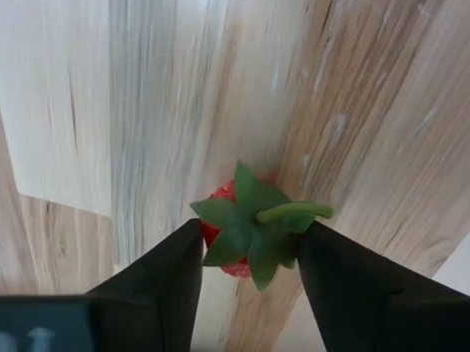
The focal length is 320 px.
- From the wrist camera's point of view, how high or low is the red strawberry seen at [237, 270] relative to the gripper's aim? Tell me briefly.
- Jog 0.9 cm down.
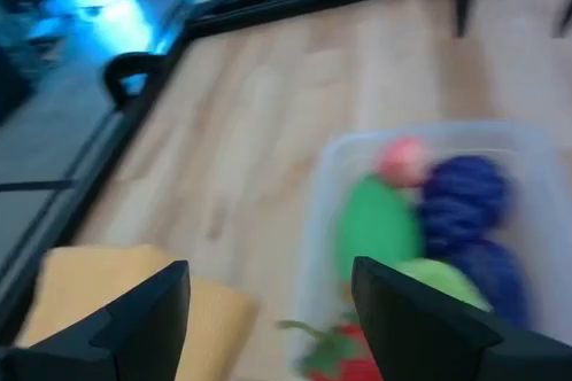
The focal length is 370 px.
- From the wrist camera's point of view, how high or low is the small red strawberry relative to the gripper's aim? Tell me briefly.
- Jog 5.6 cm down.
